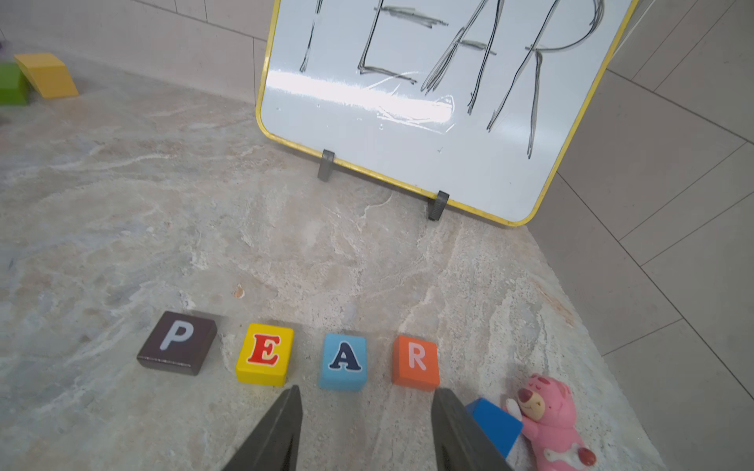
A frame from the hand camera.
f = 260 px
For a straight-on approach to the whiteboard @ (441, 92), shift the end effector 82 millimeters right and 103 millimeters up.
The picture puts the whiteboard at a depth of 294 millimeters.
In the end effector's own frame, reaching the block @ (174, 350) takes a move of 115 millimeters left, 32 millimeters down and 52 millimeters forward.
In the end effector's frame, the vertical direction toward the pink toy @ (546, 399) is down.
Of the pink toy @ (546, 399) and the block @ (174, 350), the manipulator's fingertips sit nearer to the block.
